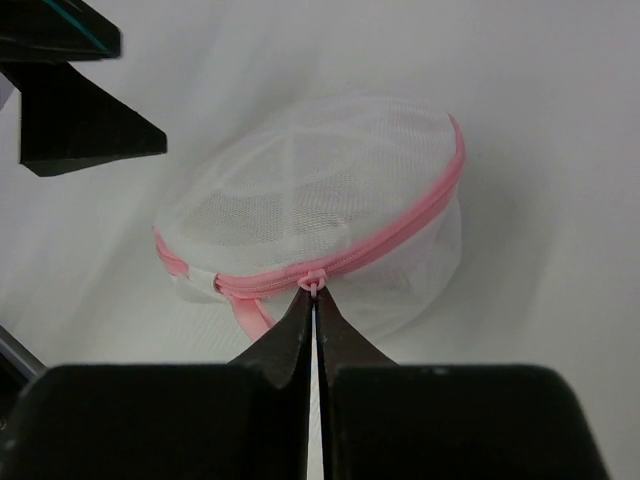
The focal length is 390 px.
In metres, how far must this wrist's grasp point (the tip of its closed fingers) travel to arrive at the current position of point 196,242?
0.055

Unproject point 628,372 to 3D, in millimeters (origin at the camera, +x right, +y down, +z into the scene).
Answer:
(173, 73, 215)

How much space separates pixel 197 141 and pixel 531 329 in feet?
1.096

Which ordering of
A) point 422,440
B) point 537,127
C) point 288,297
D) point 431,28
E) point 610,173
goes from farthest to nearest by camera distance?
point 431,28 → point 537,127 → point 610,173 → point 288,297 → point 422,440

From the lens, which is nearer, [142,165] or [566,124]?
[566,124]

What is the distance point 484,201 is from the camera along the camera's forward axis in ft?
0.892

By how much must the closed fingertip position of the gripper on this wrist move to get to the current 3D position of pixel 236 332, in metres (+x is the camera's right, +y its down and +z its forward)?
(-0.063, 0.052, 0.163)

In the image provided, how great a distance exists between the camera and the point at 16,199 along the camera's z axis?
1.567 ft

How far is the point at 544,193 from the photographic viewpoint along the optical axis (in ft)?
0.850

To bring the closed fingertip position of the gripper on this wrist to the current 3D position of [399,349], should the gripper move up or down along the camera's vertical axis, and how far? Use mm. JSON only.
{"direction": "down", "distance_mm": 52}

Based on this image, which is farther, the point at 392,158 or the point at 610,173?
the point at 610,173

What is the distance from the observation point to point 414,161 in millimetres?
159

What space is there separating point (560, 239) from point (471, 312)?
73mm

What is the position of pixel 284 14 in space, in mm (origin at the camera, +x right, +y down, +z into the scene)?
(-35, -236, 403)

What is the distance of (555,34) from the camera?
290 millimetres

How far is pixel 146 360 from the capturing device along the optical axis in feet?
1.100

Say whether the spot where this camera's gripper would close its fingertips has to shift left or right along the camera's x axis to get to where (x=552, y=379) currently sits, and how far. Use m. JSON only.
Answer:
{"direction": "right", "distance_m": 0.022}

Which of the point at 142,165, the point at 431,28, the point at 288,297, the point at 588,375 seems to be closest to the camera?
the point at 288,297

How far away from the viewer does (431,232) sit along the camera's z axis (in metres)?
0.158

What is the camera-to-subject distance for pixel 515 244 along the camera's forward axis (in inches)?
10.08

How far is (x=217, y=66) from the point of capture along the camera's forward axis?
417 millimetres

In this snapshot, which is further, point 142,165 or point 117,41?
point 142,165

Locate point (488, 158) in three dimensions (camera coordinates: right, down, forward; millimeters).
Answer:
(123, -59, 280)

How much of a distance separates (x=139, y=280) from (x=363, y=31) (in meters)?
0.311

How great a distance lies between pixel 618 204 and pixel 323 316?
0.755 feet

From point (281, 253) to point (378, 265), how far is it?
0.121ft

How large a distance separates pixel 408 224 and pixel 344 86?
9.47 inches
